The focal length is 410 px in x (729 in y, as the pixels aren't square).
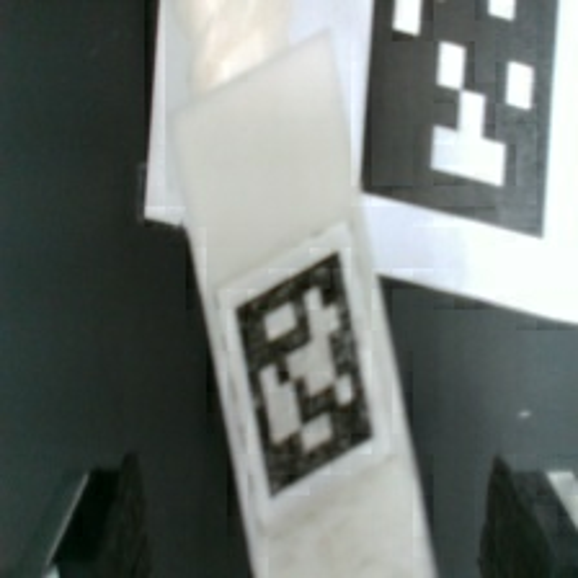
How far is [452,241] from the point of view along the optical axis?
103 millimetres

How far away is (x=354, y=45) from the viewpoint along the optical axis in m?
0.102

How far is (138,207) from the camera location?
0.101m

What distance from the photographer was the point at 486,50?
104mm

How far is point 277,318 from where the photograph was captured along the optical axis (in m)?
0.074

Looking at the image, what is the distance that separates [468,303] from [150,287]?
0.262 ft

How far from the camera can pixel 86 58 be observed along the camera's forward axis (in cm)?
10.0

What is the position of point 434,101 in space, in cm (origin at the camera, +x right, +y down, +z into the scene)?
(3.6, -2.6, 10.3)

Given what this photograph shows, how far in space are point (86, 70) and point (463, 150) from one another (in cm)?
9.4

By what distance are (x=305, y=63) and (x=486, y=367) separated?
0.213 feet

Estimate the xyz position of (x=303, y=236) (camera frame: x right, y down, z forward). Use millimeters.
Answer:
(2, -5, 75)

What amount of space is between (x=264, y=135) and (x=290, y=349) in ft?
0.076

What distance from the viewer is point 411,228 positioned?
10.3cm

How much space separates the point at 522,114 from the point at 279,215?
6.9 cm

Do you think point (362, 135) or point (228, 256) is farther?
point (362, 135)

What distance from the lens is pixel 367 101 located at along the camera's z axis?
0.102 metres

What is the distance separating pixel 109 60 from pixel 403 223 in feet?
0.250

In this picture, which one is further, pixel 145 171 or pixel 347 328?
pixel 145 171

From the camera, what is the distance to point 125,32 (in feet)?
0.329

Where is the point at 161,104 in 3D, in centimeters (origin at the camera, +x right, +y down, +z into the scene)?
(-3.2, -2.5, 10.0)
